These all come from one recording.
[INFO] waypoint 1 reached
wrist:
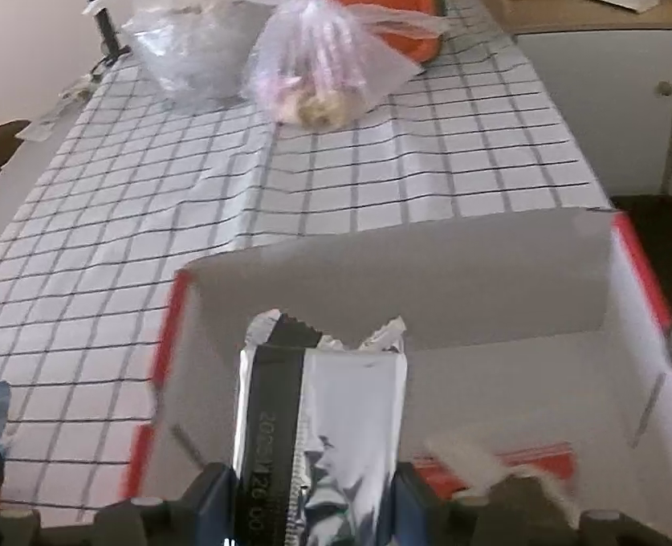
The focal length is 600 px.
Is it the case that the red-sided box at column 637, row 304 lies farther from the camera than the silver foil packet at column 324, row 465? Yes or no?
Yes.
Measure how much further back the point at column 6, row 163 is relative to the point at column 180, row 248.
Relative to the camera, the point at column 6, row 163 is deeper than the point at column 180, row 248 by 11.0 in.
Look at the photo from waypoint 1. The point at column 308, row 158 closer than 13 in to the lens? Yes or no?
No.
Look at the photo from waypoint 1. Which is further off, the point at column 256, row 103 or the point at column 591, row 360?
Given the point at column 256, row 103 and the point at column 591, row 360, the farther one from the lens is the point at column 256, row 103.
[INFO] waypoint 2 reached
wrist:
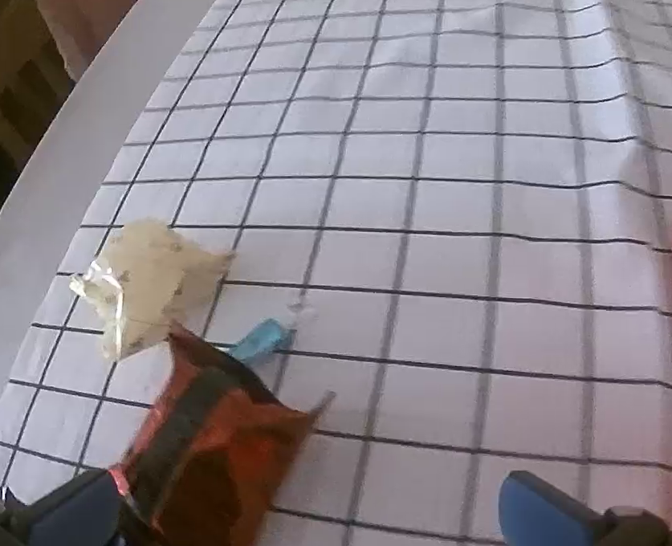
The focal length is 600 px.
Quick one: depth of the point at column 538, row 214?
The distance from the camera to the point at column 538, row 214 is 11.9 in.
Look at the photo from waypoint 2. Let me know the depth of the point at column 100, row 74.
Along the camera's viewing axis, the point at column 100, row 74 is 19.7 in out.
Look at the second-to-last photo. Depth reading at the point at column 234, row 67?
The point at column 234, row 67 has a depth from the camera of 29.5 in.
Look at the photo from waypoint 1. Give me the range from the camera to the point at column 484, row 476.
The camera is separated from the point at column 484, row 476 by 12.2 in.
